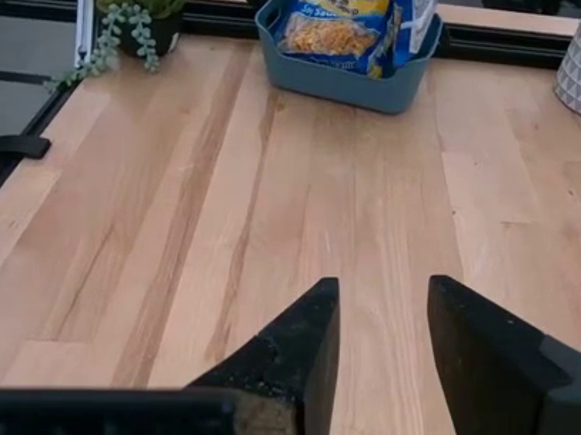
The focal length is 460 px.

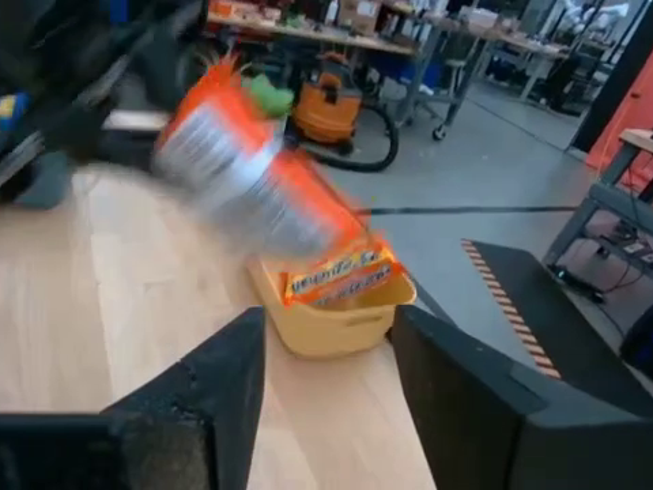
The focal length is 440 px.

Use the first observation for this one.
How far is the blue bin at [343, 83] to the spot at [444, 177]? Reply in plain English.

Somewhere around 0.154 m.

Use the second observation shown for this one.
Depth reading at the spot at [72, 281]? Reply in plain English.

0.438 m from the camera.

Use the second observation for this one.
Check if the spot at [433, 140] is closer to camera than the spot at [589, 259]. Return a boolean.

False

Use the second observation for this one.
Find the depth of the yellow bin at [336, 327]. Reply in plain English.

It's roughly 0.414 m from the lens.

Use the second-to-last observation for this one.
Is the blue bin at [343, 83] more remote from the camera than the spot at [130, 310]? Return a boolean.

True

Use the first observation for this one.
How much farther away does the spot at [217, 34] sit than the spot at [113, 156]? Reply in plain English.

Approximately 0.168 m.

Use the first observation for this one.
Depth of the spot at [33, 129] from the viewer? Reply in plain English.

About 0.497 m from the camera.

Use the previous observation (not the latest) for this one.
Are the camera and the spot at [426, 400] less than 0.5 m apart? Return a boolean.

True

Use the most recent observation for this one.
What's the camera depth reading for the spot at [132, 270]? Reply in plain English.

Somewhere near 0.478 m.

